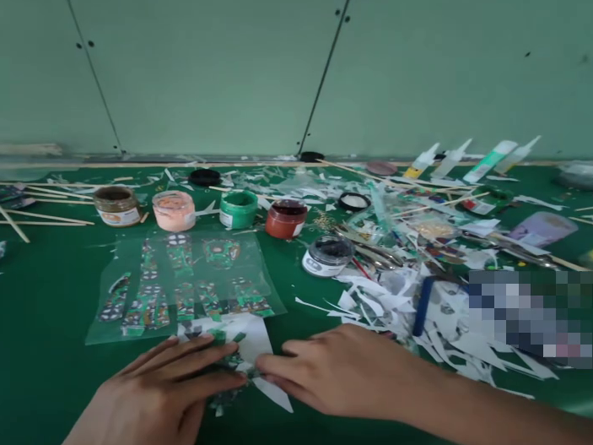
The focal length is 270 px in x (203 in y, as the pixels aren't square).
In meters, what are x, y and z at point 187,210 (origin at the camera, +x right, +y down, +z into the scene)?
(-0.146, -0.022, 0.354)

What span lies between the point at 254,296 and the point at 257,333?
0.054 meters

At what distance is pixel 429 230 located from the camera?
1.604ft

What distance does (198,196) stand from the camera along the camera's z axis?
17.75 inches

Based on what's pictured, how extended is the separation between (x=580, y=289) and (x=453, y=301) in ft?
0.683

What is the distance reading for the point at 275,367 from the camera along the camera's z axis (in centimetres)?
19.7

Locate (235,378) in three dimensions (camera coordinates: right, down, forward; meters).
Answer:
(-0.050, 0.172, 0.198)

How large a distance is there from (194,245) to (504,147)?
2.125ft

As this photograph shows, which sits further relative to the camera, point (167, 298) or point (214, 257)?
point (214, 257)

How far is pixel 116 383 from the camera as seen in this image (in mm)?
157

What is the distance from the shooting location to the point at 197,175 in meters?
0.503

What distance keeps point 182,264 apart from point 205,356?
15.8cm

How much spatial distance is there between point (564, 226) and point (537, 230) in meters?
0.031

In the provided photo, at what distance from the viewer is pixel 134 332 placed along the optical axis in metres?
0.219

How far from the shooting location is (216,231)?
0.379 m

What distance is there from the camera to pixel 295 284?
32.6cm

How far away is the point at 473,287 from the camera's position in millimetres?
389

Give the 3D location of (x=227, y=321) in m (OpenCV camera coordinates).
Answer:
(-0.069, 0.131, 0.250)

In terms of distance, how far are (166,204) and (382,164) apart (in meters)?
0.503
